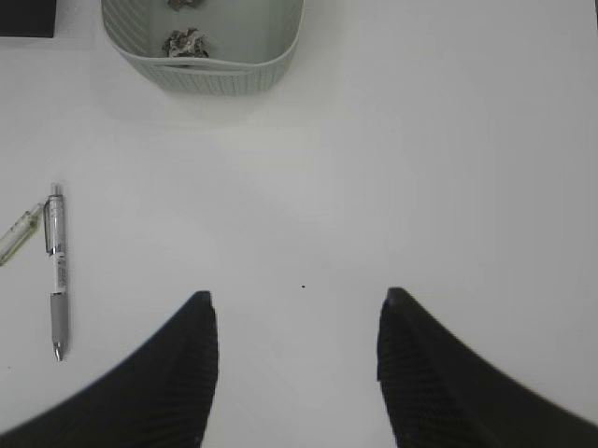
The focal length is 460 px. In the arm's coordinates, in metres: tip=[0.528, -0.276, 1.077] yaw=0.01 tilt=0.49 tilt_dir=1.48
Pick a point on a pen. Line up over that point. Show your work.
Pen: pixel (54, 205)
Going straight down, the gripper lands at: (272, 255)
Error right in the image ~ -0.188 m
Error up in the image ~ 0.045 m
Image right, in the arm's axes = (cos(yaw), sin(yaw)) = (cos(0.01), sin(0.01)) = (1.000, 0.010)
Image up, in the arm's axes = (-sin(yaw), cos(yaw)) = (-0.010, 1.000)
Move = error right * image right + error up * image up = -0.188 * (1.000, 0.010) + 0.045 * (-0.010, 1.000) = (-0.188, 0.043) m
Goal = tip + move = (0.528, -0.276) + (-0.188, 0.043) = (0.340, -0.233) m
Length of the move = sqrt((-0.188)**2 + 0.043**2) = 0.193 m
Lined up to begin with (within 0.02 m)? 0.193 >= 0.02, so no
